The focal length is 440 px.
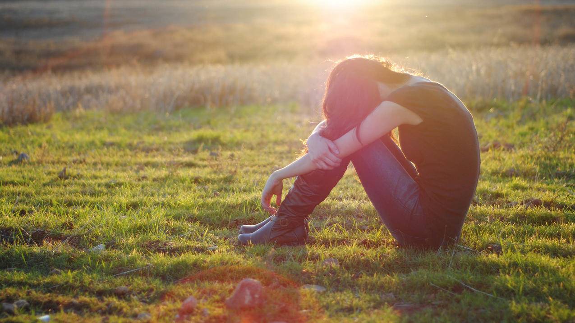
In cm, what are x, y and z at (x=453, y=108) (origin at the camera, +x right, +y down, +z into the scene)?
(109, -35, 289)

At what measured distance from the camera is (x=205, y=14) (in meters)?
54.0

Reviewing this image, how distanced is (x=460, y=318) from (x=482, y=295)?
321 millimetres

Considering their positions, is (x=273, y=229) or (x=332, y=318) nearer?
(x=332, y=318)

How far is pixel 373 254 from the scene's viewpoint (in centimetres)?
338

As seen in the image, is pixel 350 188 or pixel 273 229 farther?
pixel 350 188

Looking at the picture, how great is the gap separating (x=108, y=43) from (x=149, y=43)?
3.02 meters

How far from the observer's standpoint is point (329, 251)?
350 cm

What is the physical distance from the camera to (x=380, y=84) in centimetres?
313

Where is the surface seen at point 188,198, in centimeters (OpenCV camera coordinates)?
(-108, 41, 476)

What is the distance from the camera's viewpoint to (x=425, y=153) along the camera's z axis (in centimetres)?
301

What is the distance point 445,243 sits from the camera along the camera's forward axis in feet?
11.1

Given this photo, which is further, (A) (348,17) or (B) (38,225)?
(A) (348,17)

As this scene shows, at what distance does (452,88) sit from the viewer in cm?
1095

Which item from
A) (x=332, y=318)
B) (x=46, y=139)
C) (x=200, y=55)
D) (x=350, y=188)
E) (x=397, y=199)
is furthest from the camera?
(x=200, y=55)

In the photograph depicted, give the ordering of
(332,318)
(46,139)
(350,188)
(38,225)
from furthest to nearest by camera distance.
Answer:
(46,139), (350,188), (38,225), (332,318)

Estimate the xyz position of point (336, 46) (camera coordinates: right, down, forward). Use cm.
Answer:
(341, -797, 3044)

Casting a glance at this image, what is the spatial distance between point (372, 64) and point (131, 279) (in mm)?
2278

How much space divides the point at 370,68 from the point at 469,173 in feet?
3.28

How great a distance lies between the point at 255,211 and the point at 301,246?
1.03 meters

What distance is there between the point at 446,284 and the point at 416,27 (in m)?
38.1

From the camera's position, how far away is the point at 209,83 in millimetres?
11312

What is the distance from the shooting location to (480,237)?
12.0ft
